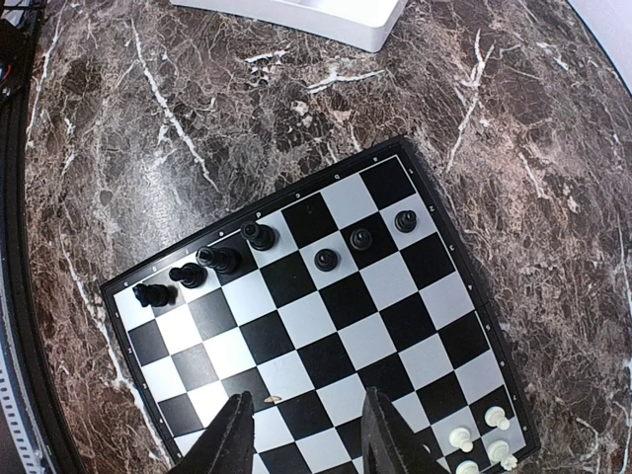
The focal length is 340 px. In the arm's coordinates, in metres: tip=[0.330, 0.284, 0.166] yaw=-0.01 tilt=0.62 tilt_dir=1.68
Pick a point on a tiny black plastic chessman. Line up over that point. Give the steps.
Tiny black plastic chessman: at (326, 259)
Going straight down, the gripper lands at: (325, 345)
Gap right in the image ≈ 0.001 m
Gap up in the image ≈ 0.060 m
Image right, in the arm's axes = (cos(yaw), sin(yaw)) = (cos(-0.01), sin(-0.01)) = (1.000, -0.010)
Image up, in the arm's axes = (-sin(yaw), cos(yaw)) = (0.010, 1.000)
Move = gap right * image right + gap up * image up = 0.001 * (1.000, -0.010) + 0.060 * (0.010, 1.000) = (0.002, 0.060) m
New position = tip + move = (0.330, 0.284) + (0.002, 0.060) = (0.332, 0.344) m
Distance to move = sqrt(0.002^2 + 0.060^2) = 0.060 m
Lined up before moving (within 0.02 m)? 0.060 >= 0.02, so no
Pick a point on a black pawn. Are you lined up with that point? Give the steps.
Black pawn: at (192, 276)
Going straight down, the gripper lands at: (325, 345)
Gap right in the image ≈ -0.095 m
Gap up in the image ≈ 0.048 m
Image right, in the arm's axes = (cos(yaw), sin(yaw)) = (cos(-0.01), sin(-0.01)) = (1.000, -0.010)
Image up, in the arm's axes = (-sin(yaw), cos(yaw)) = (0.010, 1.000)
Move = gap right * image right + gap up * image up = -0.095 * (1.000, -0.010) + 0.048 * (0.010, 1.000) = (-0.095, 0.049) m
New position = tip + move = (0.330, 0.284) + (-0.095, 0.049) = (0.235, 0.333) m
Distance to move = sqrt((-0.095)^2 + 0.049^2) = 0.107 m
Lined up (within 0.02 m)? 0.107 >= 0.02, so no
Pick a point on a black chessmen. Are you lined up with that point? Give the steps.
Black chessmen: at (224, 261)
Going straight down, the gripper lands at: (325, 345)
Gap right in the image ≈ -0.070 m
Gap up in the image ≈ 0.058 m
Image right, in the arm's axes = (cos(yaw), sin(yaw)) = (cos(-0.01), sin(-0.01)) = (1.000, -0.010)
Image up, in the arm's axes = (-sin(yaw), cos(yaw)) = (0.010, 1.000)
Move = gap right * image right + gap up * image up = -0.070 * (1.000, -0.010) + 0.058 * (0.010, 1.000) = (-0.069, 0.059) m
New position = tip + move = (0.330, 0.284) + (-0.069, 0.059) = (0.261, 0.343) m
Distance to move = sqrt((-0.069)^2 + 0.059^2) = 0.091 m
Lined up (within 0.02 m)? 0.091 >= 0.02, so no
